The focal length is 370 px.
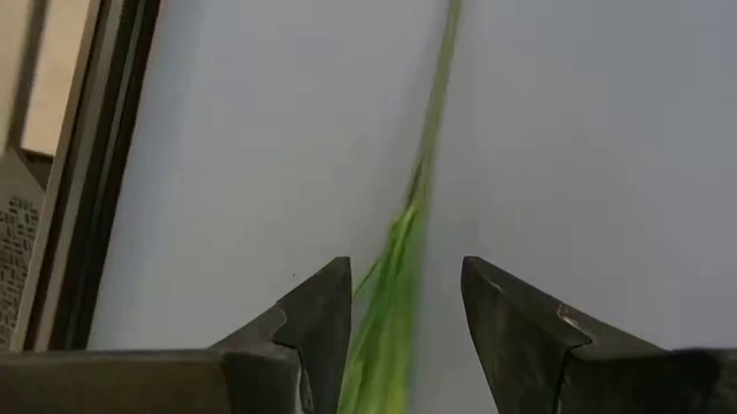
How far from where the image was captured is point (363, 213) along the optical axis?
0.520ft

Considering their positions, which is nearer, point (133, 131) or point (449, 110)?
point (449, 110)

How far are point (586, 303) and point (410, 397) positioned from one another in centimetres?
7.6

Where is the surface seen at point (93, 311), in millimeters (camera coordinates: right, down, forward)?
(-137, 50, 182)

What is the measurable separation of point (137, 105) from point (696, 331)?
10.17 inches

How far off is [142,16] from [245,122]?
0.081 m

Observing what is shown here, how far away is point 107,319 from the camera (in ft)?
0.590

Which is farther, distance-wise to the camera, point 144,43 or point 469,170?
point 144,43

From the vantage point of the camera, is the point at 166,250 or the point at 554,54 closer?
the point at 554,54

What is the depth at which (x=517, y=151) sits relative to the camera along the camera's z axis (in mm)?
148

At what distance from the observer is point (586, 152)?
142mm

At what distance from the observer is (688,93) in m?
0.137

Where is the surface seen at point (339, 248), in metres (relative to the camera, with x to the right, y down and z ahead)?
(-0.014, 0.016, 0.159)

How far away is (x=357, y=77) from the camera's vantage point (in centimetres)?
16.5

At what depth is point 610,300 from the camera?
0.445 feet

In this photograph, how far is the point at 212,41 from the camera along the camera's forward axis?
0.182 meters

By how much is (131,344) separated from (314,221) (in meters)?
0.108
